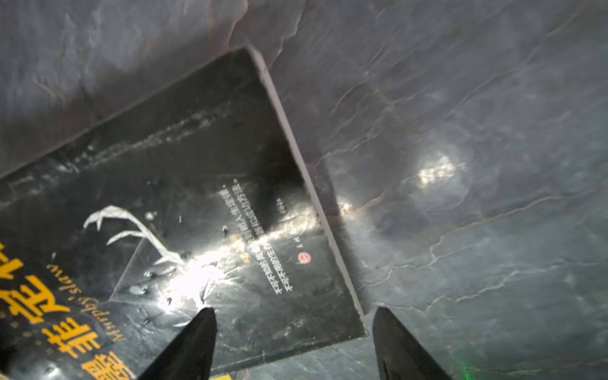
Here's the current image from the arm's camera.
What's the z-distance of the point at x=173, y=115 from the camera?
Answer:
0.095m
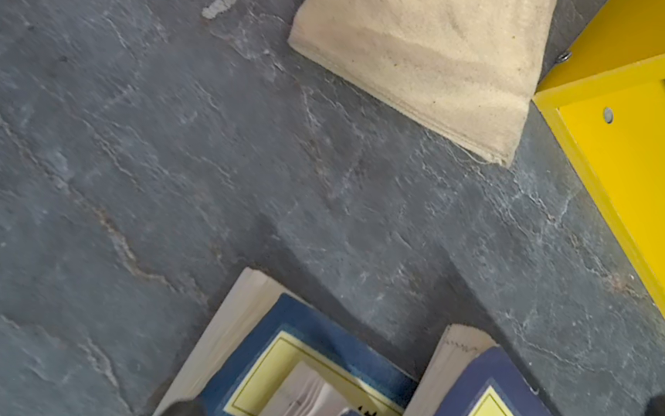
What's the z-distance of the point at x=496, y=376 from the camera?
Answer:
0.216m
